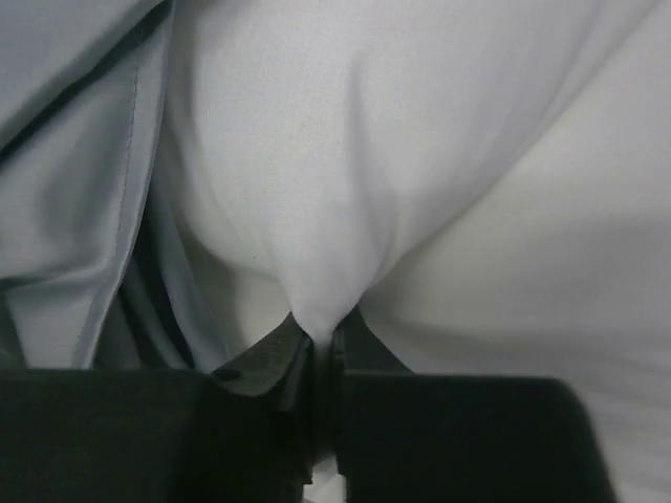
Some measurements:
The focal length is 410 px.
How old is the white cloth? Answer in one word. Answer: Unknown
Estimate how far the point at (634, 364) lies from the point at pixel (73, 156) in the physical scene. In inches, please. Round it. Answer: 8
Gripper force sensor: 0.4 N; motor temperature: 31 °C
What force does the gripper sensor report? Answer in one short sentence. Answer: The gripper force sensor reports 0.4 N.
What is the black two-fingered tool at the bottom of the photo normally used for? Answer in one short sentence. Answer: It is used for gripping and holding things.
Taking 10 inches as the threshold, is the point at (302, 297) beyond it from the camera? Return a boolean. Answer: false
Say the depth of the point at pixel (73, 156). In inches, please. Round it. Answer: 6
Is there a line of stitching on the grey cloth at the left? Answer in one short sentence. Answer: Yes, a line of stitching runs along its edge.
